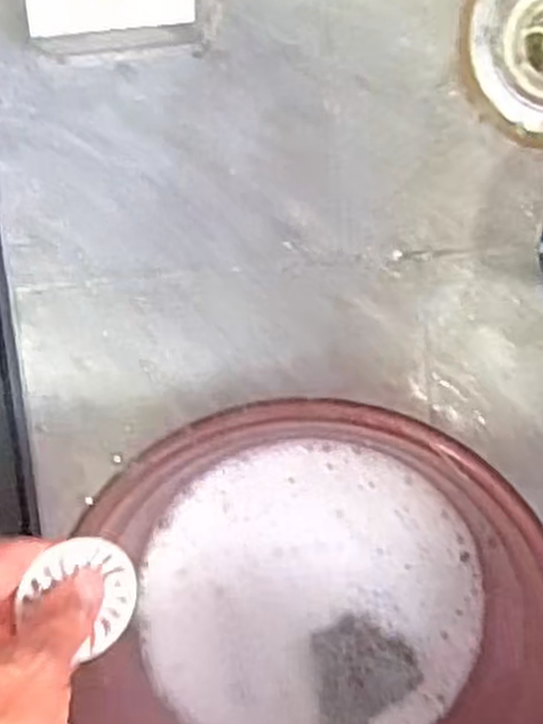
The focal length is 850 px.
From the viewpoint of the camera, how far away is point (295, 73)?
58.9 centimetres

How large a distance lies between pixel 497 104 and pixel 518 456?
9.34 inches

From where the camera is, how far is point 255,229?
594mm

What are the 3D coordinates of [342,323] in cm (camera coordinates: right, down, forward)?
(4.9, -2.5, 58.8)

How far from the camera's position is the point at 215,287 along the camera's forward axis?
596mm

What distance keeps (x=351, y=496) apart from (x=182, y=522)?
0.394 feet

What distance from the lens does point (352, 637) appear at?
564mm

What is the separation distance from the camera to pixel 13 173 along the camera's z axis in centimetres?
60.8

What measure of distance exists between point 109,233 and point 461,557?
0.331m

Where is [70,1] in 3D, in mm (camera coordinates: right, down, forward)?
(-126, -223, 572)

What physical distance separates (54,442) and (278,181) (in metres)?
0.241

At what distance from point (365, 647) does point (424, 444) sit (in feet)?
0.553

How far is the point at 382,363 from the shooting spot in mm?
588

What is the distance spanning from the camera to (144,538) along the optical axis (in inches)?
23.15

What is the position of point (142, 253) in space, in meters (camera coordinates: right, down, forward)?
(-0.088, -0.072, 0.599)

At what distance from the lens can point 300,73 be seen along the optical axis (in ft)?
1.929

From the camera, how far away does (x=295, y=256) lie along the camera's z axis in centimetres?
59.1

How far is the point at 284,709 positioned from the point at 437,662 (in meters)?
0.116
